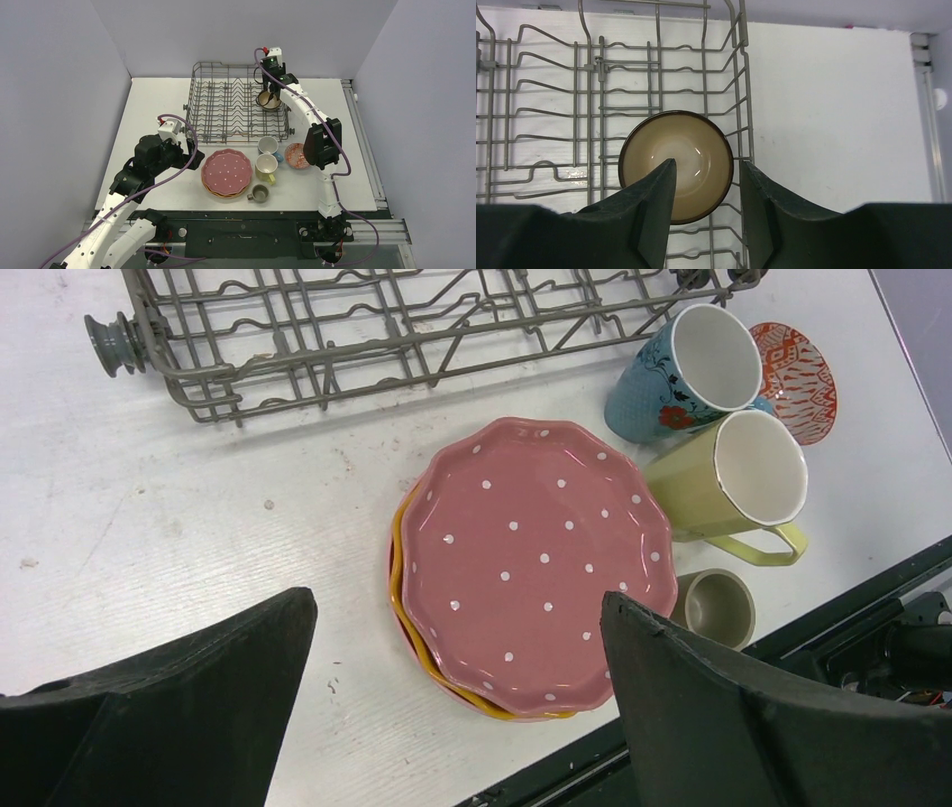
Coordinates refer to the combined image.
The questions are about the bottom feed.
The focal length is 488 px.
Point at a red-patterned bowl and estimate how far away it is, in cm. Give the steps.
Location: (795, 375)
Opposite edges: (788, 326), (806, 445)
Apparent span = √((806 - 788)² + (445 - 326)²) = 120 px
Actual span ≈ 11.2 cm
Depth = focal length · actual span / apparent span = 488 · 11.2 / 120 = 45.5 cm
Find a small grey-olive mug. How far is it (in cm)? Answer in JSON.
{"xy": [714, 607], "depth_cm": 40.3}
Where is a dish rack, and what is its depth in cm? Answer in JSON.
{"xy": [337, 348], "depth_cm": 33.2}
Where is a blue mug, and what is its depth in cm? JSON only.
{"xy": [674, 375], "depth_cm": 33.3}
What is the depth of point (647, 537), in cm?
35.4
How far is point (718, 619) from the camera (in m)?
0.399
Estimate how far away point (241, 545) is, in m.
0.321
